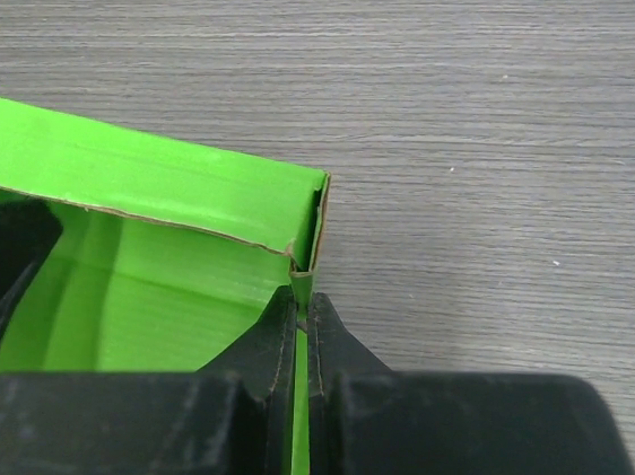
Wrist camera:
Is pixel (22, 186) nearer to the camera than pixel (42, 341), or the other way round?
Pixel (22, 186).
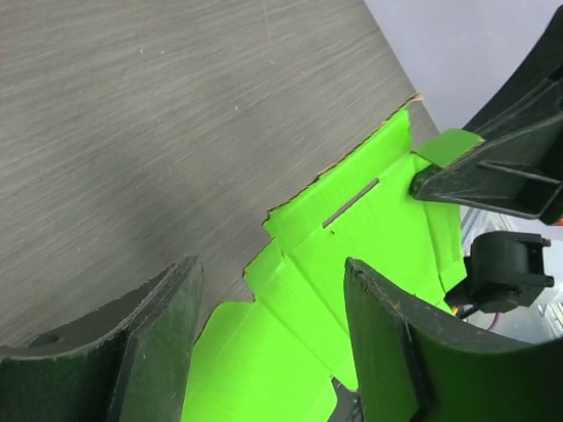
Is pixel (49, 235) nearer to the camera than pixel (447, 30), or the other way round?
Pixel (49, 235).
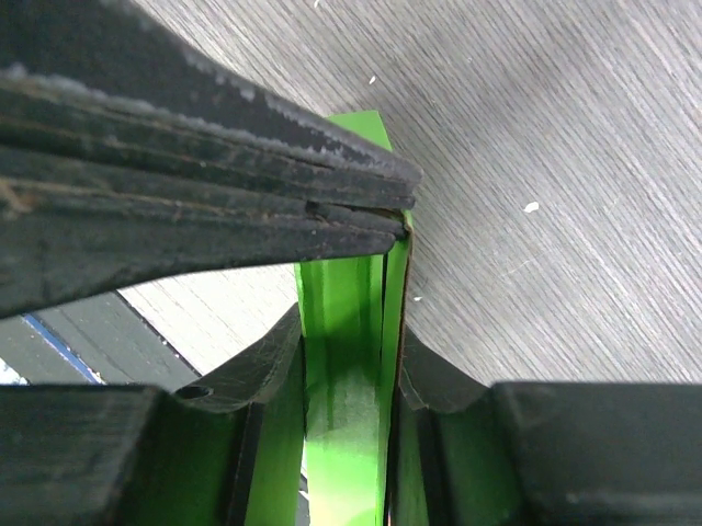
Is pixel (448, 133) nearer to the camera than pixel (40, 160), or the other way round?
Pixel (40, 160).
